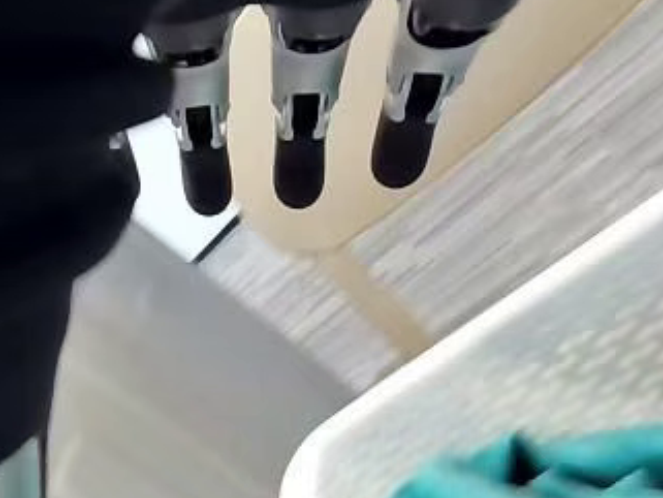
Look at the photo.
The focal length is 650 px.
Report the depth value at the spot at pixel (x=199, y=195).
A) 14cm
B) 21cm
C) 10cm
B
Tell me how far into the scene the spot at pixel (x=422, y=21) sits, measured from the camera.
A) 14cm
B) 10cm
A
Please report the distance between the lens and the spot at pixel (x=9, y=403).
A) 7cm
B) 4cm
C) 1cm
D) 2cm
A
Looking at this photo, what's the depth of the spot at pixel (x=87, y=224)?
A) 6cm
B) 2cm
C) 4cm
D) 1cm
A
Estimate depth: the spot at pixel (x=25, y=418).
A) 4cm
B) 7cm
B
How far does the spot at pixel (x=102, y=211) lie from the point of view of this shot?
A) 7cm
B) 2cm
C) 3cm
A
